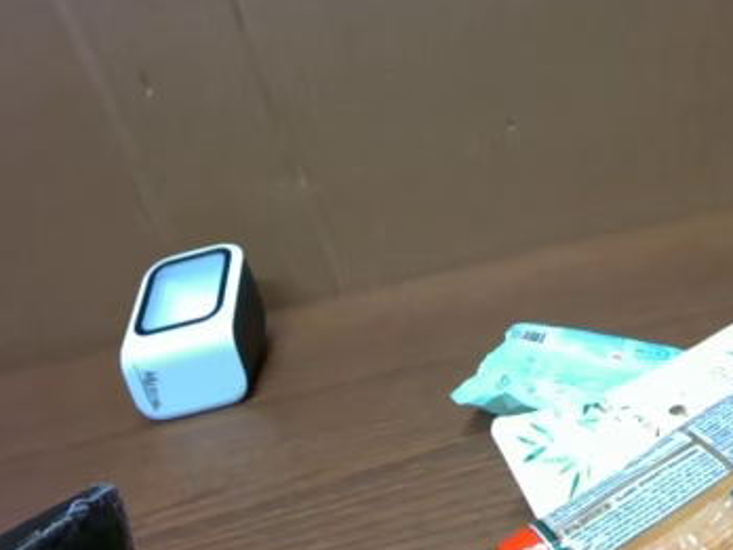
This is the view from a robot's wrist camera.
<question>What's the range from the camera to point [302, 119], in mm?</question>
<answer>Close to 602 mm.</answer>
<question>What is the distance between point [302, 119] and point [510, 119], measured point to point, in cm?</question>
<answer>That's roughly 18.0 cm.</answer>
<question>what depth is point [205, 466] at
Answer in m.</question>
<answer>It's roughly 0.472 m from the lens.</answer>
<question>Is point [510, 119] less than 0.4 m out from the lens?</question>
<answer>no</answer>
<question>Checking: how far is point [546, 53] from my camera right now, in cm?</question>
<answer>Somewhere near 54.8 cm.</answer>
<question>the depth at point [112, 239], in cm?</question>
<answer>The depth is 67.8 cm.</answer>
